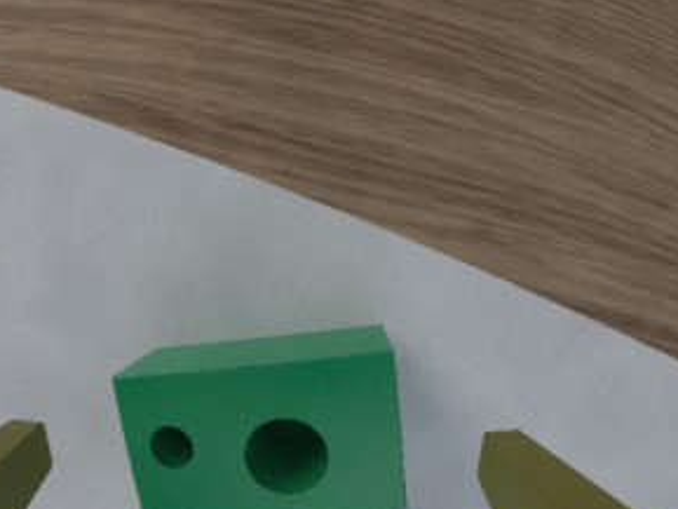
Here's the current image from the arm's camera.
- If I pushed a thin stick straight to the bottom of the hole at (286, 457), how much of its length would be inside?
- 32 millimetres.
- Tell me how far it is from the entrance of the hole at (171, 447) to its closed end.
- 23 millimetres.
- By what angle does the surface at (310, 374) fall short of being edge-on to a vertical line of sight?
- 89 degrees.
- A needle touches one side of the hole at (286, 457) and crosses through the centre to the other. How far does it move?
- 23 millimetres.
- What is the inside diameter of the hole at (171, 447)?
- 13 millimetres.
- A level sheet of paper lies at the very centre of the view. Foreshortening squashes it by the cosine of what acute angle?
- 2 degrees.
